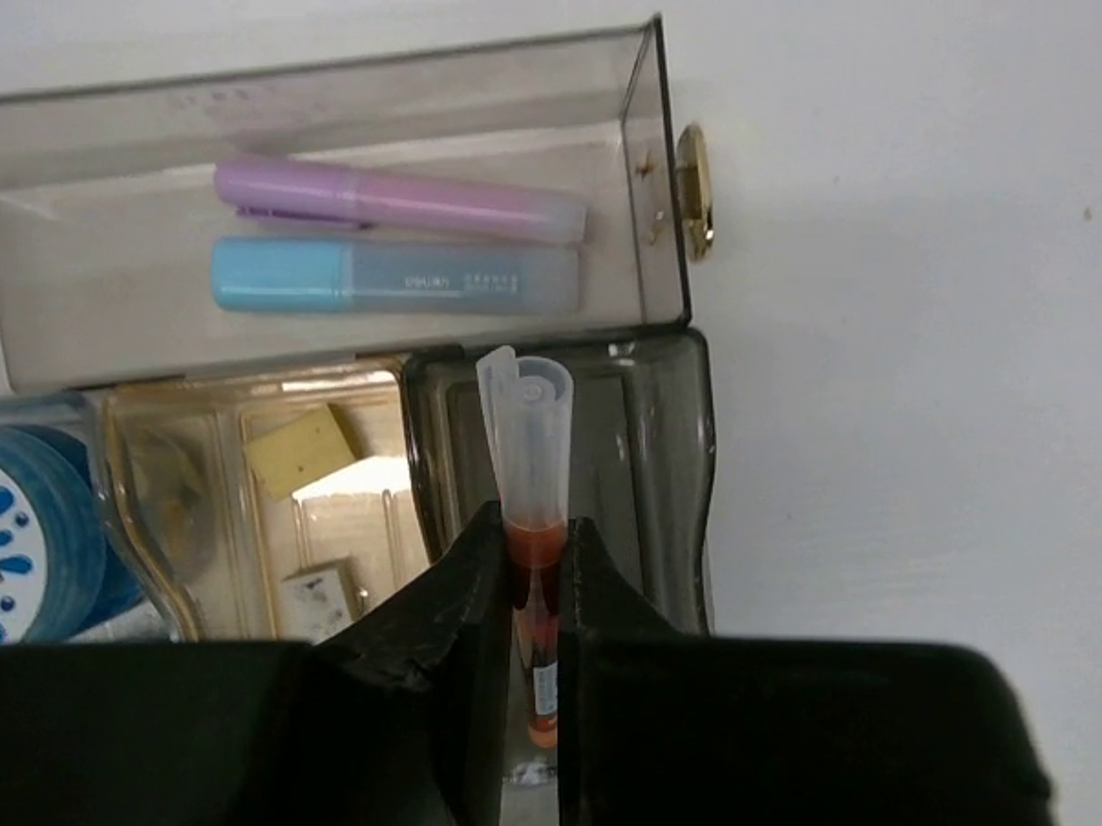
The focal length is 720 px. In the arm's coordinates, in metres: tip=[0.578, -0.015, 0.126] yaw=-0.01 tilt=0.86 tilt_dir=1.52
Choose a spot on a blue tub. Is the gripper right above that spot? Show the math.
Blue tub: pixel (21, 532)
Where the gripper would land: (538, 484)
Offset right in the image ≈ -0.127 m
Offset up in the image ≈ -0.007 m
Image right, in the arm's axes = (cos(yaw), sin(yaw)) = (cos(-0.01), sin(-0.01)) = (1.000, -0.010)
Image up, in the arm's axes = (-sin(yaw), cos(yaw)) = (0.010, 1.000)
Move = offset right × image right + offset up × image up = -0.127 × (1.000, -0.010) + (-0.007) × (0.010, 1.000) = (-0.127, -0.006) m
Goal = tip + move = (0.578, -0.015) + (-0.127, -0.006) = (0.451, -0.021) m
Distance to move = √((-0.127)² + (-0.006)²) = 0.127 m
Lined up (within 0.02 m)? 0.127 ≥ 0.02, so no
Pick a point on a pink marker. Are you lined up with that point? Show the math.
Pink marker: pixel (404, 196)
Where the gripper would land: (538, 484)
Offset right in the image ≈ -0.043 m
Offset up in the image ≈ 0.092 m
Image right, in the arm's axes = (cos(yaw), sin(yaw)) = (cos(-0.01), sin(-0.01)) = (1.000, -0.010)
Image up, in the arm's axes = (-sin(yaw), cos(yaw)) = (0.010, 1.000)
Move = offset right × image right + offset up × image up = -0.043 × (1.000, -0.010) + 0.092 × (0.010, 1.000) = (-0.042, 0.092) m
Goal = tip + move = (0.578, -0.015) + (-0.042, 0.092) = (0.536, 0.077) m
Distance to move = √((-0.042)² + 0.092²) = 0.101 m
Lined up (within 0.02 m)? 0.101 ≥ 0.02, so no
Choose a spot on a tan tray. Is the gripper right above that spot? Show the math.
Tan tray: pixel (183, 532)
Where the gripper would land: (538, 484)
Offset right in the image ≈ -0.112 m
Offset up in the image ≈ -0.015 m
Image right, in the arm's axes = (cos(yaw), sin(yaw)) = (cos(-0.01), sin(-0.01)) = (1.000, -0.010)
Image up, in the arm's axes = (-sin(yaw), cos(yaw)) = (0.010, 1.000)
Move = offset right × image right + offset up × image up = -0.112 × (1.000, -0.010) + (-0.015) × (0.010, 1.000) = (-0.112, -0.014) m
Goal = tip + move = (0.578, -0.015) + (-0.112, -0.014) = (0.466, -0.029) m
Distance to move = √((-0.112)² + (-0.014)²) = 0.113 m
Lined up (within 0.02 m)? 0.113 ≥ 0.02, so no
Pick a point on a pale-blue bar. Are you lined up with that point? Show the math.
Pale-blue bar: pixel (397, 276)
Where the gripper would land: (538, 484)
Offset right in the image ≈ -0.046 m
Offset up in the image ≈ 0.068 m
Image right, in the arm's axes = (cos(yaw), sin(yaw)) = (cos(-0.01), sin(-0.01)) = (1.000, -0.010)
Image up, in the arm's axes = (-sin(yaw), cos(yaw)) = (0.010, 1.000)
Move = offset right × image right + offset up × image up = -0.046 × (1.000, -0.010) + 0.068 × (0.010, 1.000) = (-0.045, 0.068) m
Goal = tip + move = (0.578, -0.015) + (-0.045, 0.068) = (0.533, 0.053) m
Distance to move = √((-0.045)² + 0.068²) = 0.082 m
Lined up (within 0.02 m)? 0.082 ≥ 0.02, so no
